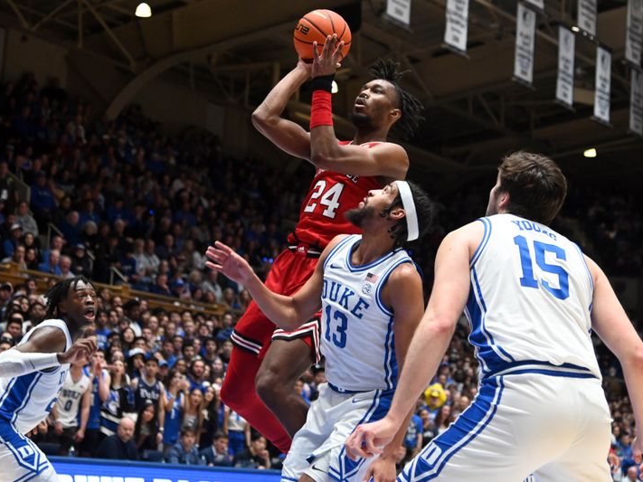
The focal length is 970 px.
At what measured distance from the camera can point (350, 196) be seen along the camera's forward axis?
5073mm

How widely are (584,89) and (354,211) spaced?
1834cm

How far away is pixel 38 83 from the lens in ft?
65.2

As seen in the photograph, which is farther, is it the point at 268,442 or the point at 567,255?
the point at 268,442

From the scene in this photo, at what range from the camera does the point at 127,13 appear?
20.0m

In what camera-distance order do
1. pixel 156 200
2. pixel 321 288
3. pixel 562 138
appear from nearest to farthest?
pixel 321 288 < pixel 156 200 < pixel 562 138

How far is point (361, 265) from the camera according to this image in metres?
4.18

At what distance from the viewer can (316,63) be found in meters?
4.89

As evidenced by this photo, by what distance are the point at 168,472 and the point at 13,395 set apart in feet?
9.75

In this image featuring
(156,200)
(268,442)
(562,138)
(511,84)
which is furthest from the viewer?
(562,138)

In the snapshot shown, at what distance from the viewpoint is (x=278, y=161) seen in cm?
2564

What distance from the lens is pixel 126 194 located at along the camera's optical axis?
1763cm

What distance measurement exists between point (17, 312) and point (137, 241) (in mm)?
5723

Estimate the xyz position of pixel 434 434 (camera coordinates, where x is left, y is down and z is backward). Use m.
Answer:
(-1.63, 2.80, -14.01)

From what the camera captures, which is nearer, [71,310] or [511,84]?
[71,310]

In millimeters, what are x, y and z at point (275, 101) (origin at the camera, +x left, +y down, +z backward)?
(241, -729, -5064)

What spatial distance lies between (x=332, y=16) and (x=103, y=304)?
27.9 feet

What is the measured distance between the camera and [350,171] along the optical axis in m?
4.79

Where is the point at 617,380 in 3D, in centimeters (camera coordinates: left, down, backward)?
(-673, 317, -2210)

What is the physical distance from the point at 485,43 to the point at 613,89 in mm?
4544

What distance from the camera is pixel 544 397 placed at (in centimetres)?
304

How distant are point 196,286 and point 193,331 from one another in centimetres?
289

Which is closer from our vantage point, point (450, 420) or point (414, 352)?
point (414, 352)
